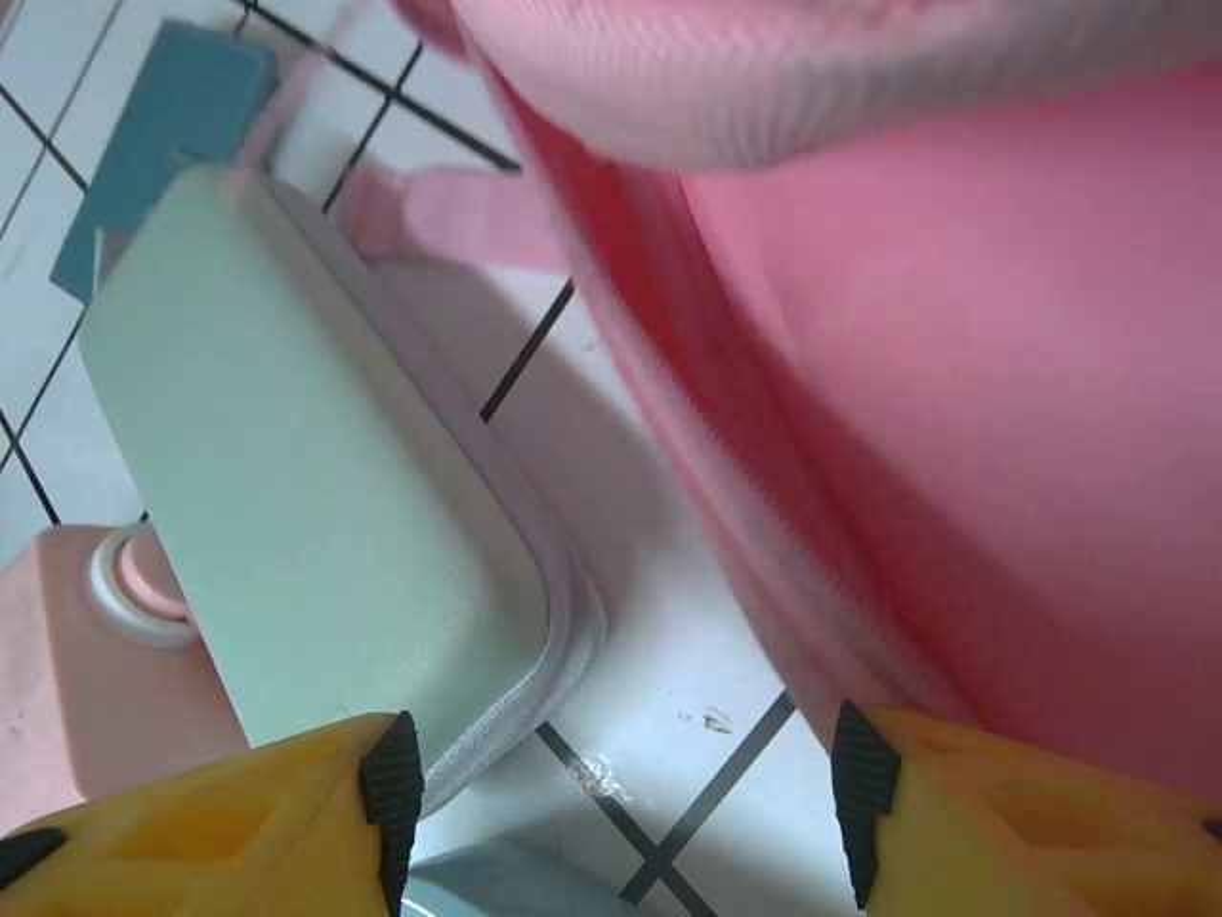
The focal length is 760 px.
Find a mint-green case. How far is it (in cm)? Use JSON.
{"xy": [306, 497], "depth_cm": 15.1}
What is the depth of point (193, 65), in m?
0.255
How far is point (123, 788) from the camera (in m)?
0.166
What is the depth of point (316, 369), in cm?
15.8
